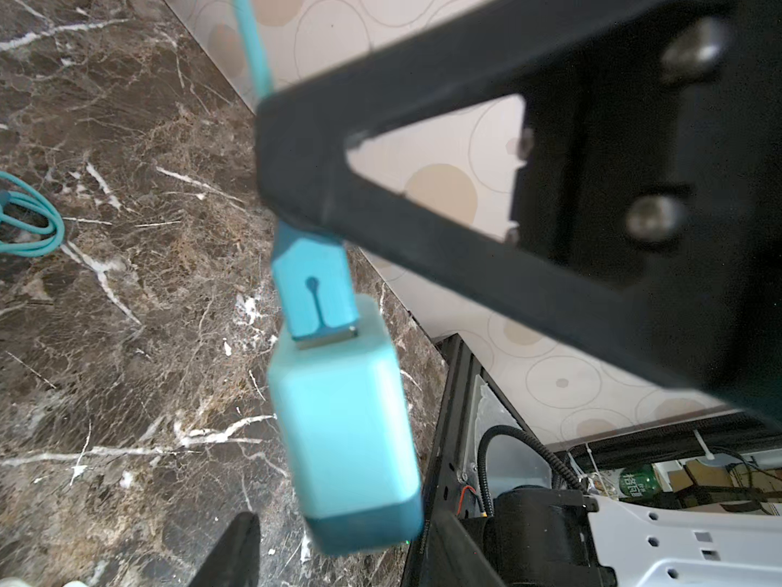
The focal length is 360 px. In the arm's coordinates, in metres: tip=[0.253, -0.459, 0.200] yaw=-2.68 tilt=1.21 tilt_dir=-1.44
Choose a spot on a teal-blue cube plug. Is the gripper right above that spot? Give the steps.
Teal-blue cube plug: at (338, 395)
Going straight down, the gripper lands at: (343, 529)
Error right in the image ≈ -0.028 m
Error up in the image ≈ 0.016 m
Image right, in the arm's axes = (cos(yaw), sin(yaw)) = (cos(-2.68), sin(-2.68)) = (-0.895, -0.445)
Image up, in the arm's axes = (-sin(yaw), cos(yaw)) = (0.445, -0.895)
Move = error right * image right + error up * image up = -0.028 * (-0.895, -0.445) + 0.016 * (0.445, -0.895) = (0.032, -0.002) m
Target = tip + move = (0.253, -0.459) + (0.032, -0.002) = (0.285, -0.461) m
Length of the move = sqrt(0.032^2 + (-0.002)^2) = 0.032 m
Lined up (within 0.02 m)? 0.032 >= 0.02, so no
